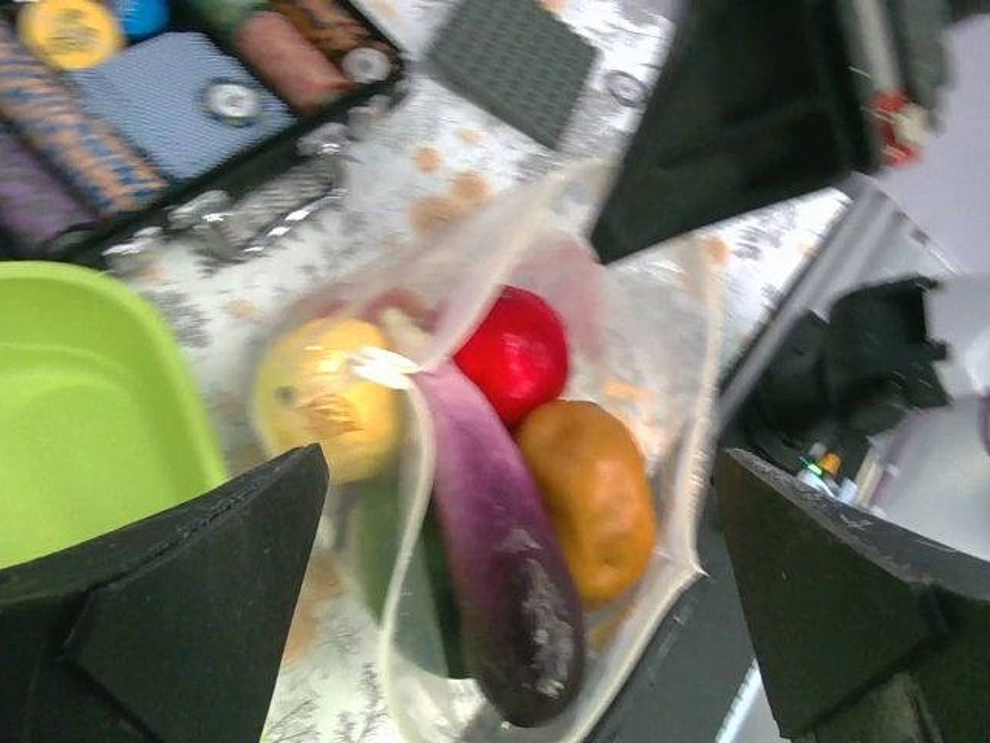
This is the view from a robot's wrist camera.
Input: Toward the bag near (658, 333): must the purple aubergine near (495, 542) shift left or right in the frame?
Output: right
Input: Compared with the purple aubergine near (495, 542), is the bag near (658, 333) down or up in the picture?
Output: up
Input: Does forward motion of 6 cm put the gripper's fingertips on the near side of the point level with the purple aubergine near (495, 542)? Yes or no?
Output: no
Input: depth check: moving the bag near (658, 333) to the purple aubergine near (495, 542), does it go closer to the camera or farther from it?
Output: closer
